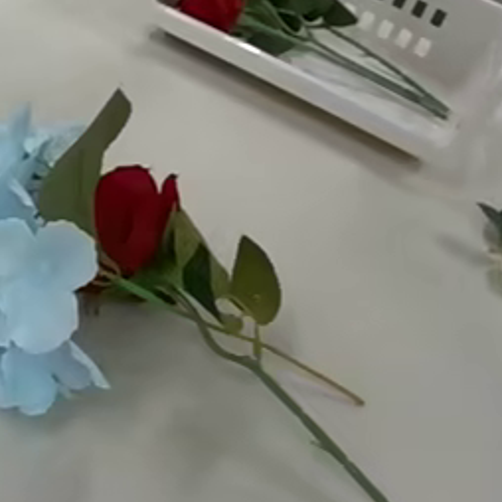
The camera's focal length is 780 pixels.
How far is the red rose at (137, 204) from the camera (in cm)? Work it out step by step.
True size ≈ 6.6 cm
Edge pixels: (137, 167), (137, 271)
Size in pixels = 271 - 167 = 104 px
Depth = focal length * true size / size in pixels = 780 * 6.6 / 104 = 49.5 cm
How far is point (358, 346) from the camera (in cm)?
52.3
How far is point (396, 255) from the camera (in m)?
0.623
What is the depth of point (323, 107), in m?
0.748
